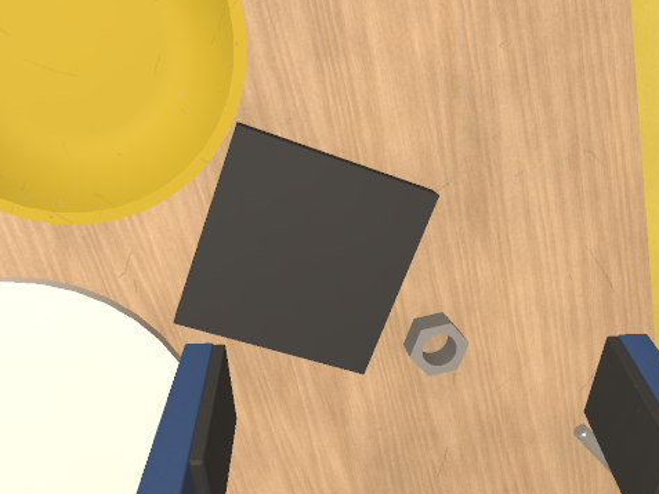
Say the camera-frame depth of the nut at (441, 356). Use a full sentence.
The nut at (441, 356) has a depth from the camera of 19.0 cm.
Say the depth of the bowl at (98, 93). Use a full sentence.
The bowl at (98, 93) has a depth from the camera of 15.3 cm.
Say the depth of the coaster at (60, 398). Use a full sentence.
The coaster at (60, 398) has a depth from the camera of 17.7 cm.
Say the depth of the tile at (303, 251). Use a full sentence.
The tile at (303, 251) has a depth from the camera of 17.0 cm.
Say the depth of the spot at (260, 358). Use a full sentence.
The spot at (260, 358) has a depth from the camera of 18.6 cm.
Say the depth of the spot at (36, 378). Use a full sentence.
The spot at (36, 378) has a depth from the camera of 17.4 cm.
